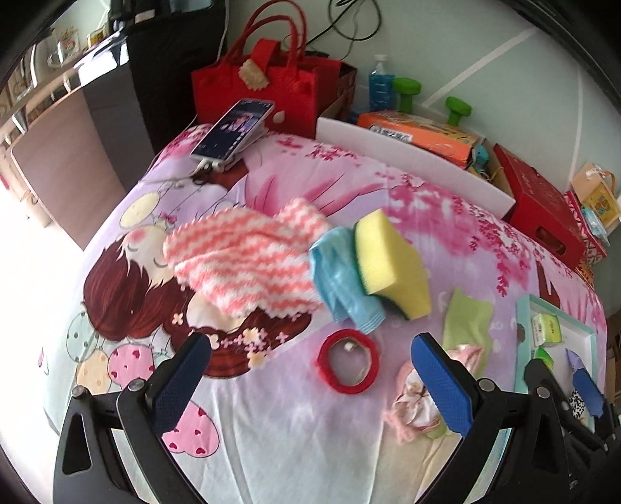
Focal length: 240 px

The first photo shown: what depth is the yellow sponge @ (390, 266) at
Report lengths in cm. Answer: ~16.6 centimeters.
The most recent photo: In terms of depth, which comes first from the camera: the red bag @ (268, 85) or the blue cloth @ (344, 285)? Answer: The blue cloth.
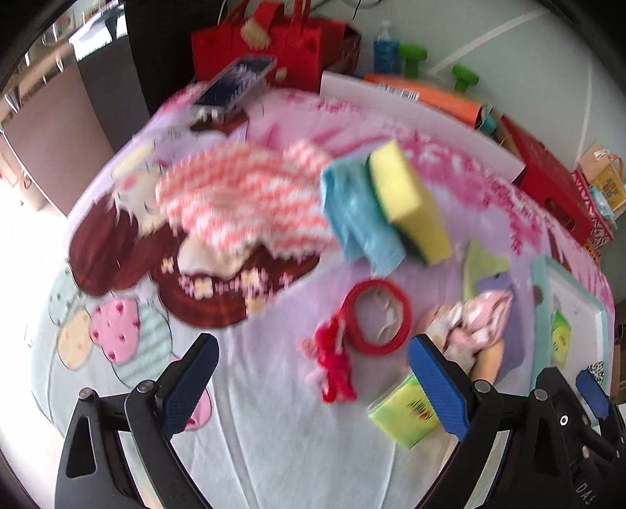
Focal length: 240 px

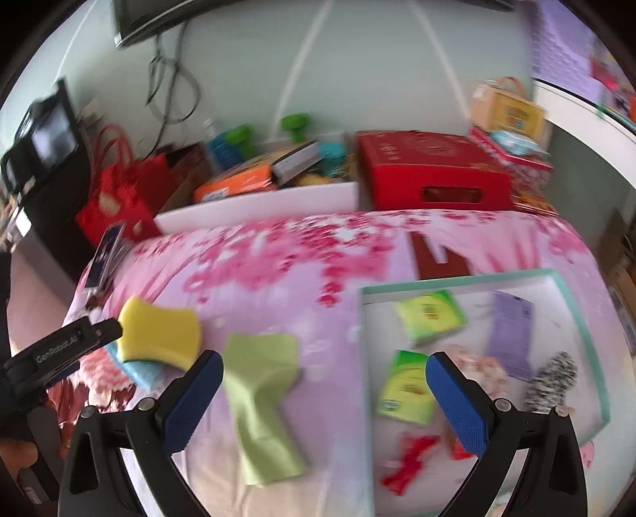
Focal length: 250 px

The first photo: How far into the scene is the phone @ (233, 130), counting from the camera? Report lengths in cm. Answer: ~32.5 centimeters.
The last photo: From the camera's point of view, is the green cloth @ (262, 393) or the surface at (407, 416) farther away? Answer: The green cloth @ (262, 393).
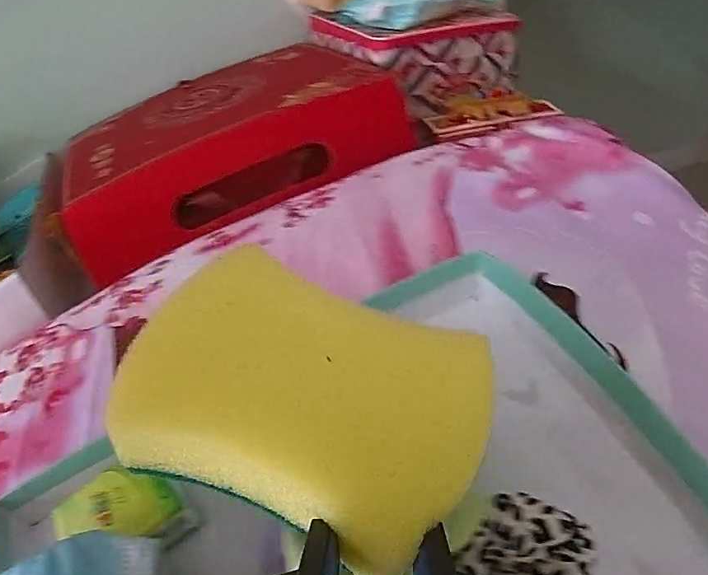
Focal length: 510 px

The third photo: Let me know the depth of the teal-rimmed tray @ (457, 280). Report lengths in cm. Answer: ~24.8 centimeters.
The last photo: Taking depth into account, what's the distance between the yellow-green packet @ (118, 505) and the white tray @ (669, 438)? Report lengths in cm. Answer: ~23.4 centimeters.
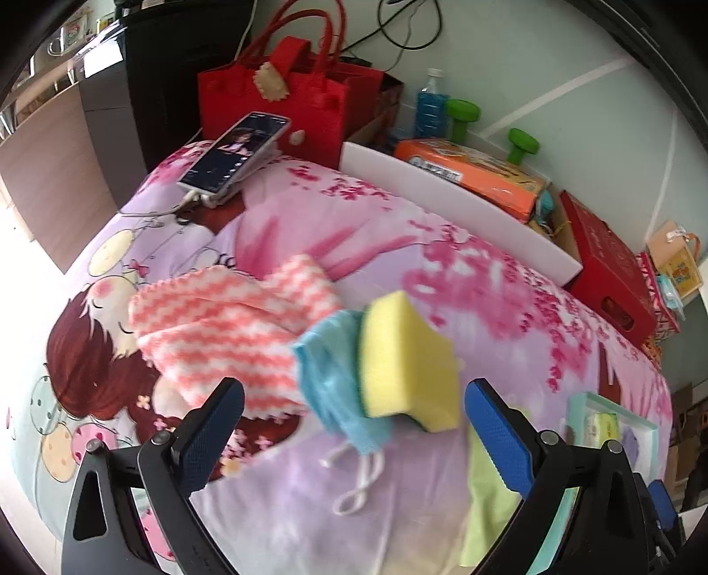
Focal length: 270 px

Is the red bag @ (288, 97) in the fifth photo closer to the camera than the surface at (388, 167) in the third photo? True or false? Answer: True.
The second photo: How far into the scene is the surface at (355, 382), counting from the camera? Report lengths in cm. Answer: ~16.1 centimeters.
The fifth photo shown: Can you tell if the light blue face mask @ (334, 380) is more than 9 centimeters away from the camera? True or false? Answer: True.
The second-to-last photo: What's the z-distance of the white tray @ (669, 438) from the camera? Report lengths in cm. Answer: ~16.6 centimeters.
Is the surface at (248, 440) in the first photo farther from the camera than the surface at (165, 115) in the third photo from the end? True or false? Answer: False.
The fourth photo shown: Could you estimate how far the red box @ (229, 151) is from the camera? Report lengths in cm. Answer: ~43.3 centimeters.
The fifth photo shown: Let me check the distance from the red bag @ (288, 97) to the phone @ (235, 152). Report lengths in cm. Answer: ~13.9 centimeters.
